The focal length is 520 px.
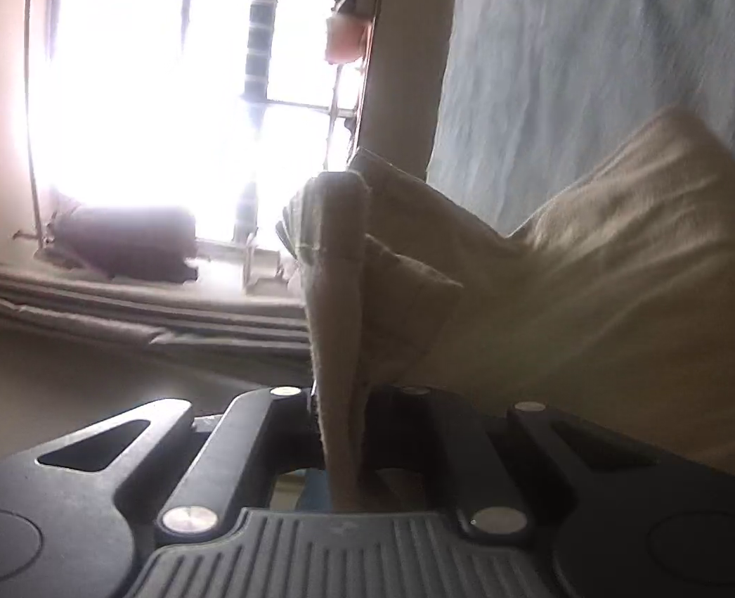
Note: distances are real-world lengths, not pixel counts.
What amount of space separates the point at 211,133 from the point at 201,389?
123.0 centimetres

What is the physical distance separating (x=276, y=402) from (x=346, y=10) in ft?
5.654

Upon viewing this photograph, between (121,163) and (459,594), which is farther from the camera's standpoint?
(121,163)

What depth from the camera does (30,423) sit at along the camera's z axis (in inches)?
69.21

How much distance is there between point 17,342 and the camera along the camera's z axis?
2039 mm

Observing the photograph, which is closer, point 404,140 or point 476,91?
point 476,91

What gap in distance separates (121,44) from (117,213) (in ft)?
2.806

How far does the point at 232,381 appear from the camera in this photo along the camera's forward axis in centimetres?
204.6

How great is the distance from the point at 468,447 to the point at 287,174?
98.02 inches

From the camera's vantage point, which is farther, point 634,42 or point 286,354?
point 286,354

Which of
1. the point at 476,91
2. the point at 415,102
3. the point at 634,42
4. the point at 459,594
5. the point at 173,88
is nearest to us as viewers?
the point at 459,594

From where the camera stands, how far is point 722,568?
4.7 cm

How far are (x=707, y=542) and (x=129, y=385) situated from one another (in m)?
2.205

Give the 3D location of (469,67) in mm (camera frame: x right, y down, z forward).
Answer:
(127, -277, 584)

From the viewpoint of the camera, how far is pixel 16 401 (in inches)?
71.65

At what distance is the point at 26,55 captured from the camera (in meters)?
1.895

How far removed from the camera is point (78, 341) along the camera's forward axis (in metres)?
1.983

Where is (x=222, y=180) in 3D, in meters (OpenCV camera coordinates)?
(-0.716, -0.581, 2.477)

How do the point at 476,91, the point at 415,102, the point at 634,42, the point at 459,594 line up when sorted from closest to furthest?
the point at 459,594, the point at 634,42, the point at 476,91, the point at 415,102

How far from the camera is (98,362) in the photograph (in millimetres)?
2047

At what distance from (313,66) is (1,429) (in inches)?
82.47

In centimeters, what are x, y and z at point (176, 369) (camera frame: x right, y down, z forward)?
(-78.8, 29.8, 206.1)

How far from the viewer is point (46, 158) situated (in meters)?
2.347
